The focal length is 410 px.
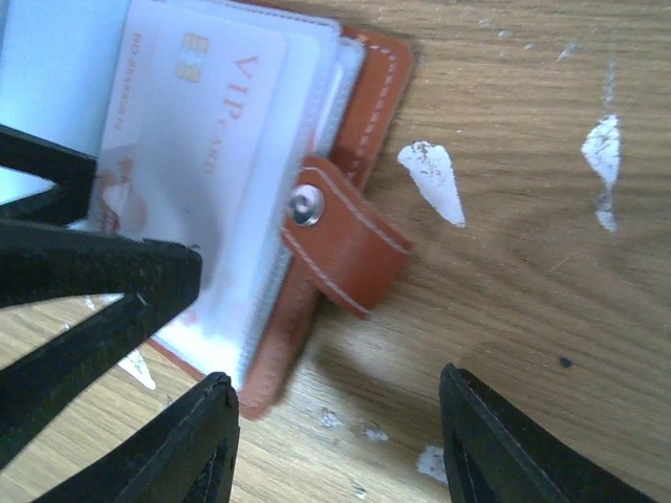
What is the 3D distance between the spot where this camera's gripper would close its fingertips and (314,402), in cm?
2.0

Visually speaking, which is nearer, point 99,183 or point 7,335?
point 99,183

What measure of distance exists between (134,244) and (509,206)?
0.264ft

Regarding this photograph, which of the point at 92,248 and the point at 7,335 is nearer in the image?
the point at 92,248

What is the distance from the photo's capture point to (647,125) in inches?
3.10

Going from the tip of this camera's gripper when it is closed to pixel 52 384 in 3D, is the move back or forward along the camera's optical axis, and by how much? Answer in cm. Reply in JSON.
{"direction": "back", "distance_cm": 1.7}

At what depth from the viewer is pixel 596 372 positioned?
85mm

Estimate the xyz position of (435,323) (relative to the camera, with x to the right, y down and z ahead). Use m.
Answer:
(0.023, 0.017, 0.098)

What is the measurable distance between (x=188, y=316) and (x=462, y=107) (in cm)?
8.9

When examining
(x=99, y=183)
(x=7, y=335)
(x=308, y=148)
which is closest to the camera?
(x=308, y=148)

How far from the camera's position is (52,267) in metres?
0.07

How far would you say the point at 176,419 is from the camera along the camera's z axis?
0.07m

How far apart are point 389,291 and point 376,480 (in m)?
0.05

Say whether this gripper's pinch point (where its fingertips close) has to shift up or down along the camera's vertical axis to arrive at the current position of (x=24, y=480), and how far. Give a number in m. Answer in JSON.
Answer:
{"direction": "down", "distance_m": 0.063}

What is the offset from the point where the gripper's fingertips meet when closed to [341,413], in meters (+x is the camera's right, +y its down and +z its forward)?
(0.001, 0.010, 0.014)

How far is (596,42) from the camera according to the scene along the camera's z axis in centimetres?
8.1

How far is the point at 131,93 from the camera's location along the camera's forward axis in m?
0.12

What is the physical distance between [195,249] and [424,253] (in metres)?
0.06

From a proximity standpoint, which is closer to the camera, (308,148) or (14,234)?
(14,234)

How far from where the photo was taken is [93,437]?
5.96 inches

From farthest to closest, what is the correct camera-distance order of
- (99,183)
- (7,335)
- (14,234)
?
(7,335) → (99,183) → (14,234)

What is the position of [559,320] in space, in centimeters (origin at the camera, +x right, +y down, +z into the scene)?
(4.8, 1.4, 8.7)

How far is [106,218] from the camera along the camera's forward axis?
12.3 centimetres

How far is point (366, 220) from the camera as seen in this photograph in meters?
0.09

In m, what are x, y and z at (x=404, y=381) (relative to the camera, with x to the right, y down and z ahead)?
(0.017, 0.032, 0.102)

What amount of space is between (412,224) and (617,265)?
0.04 meters
